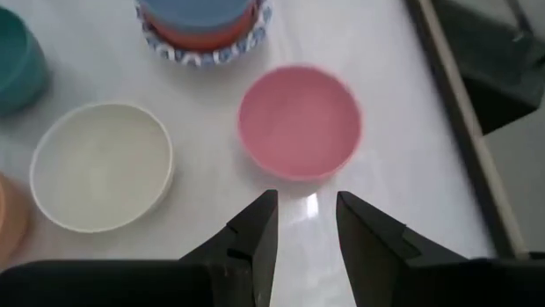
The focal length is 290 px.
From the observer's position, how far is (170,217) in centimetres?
36.1

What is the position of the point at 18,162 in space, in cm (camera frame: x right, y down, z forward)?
(-34.0, 1.2, 38.3)

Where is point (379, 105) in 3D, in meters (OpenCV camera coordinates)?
(0.160, -0.071, 0.422)

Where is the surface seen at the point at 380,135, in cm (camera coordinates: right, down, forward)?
(15.5, -2.7, 40.7)

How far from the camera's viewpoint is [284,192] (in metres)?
0.376

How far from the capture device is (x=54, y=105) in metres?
0.411

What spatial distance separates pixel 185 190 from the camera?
373 mm

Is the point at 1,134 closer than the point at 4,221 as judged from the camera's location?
No

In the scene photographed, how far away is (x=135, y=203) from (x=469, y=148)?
1.504ft

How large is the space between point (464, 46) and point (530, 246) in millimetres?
309

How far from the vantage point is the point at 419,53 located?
0.450m

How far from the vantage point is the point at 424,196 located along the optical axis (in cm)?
38.0

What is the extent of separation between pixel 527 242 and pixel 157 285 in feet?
1.581

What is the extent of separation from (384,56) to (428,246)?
0.447 metres

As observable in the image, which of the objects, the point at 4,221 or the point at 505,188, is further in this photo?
the point at 505,188

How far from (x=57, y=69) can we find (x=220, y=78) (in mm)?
244

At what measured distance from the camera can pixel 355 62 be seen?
44.5cm

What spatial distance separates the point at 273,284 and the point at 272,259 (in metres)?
0.288

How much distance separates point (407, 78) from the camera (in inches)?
17.18

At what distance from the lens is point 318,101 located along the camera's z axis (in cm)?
37.6
